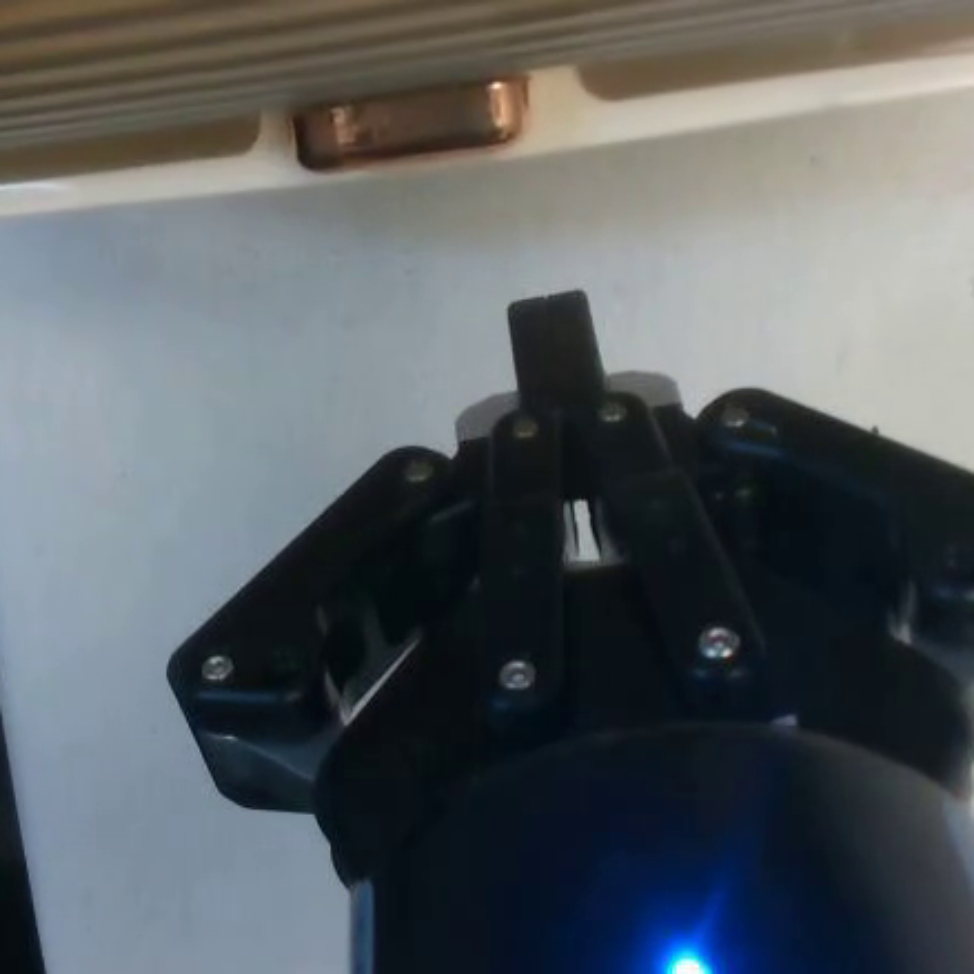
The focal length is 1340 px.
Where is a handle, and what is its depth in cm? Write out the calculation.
Pixel: (407, 123)
Endpoints: (296, 141), (526, 107)
Apparent size = sqrt((526 - 296)**2 + (141 - 107)**2) = 232 px
Actual size ~ 4.2 cm
Distance from the camera = focal length * actual size / apparent size = 1340 * 4.2 / 232 = 24.3 cm
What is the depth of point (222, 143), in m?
0.261
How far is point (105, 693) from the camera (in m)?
0.497
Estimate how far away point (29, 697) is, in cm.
50.5
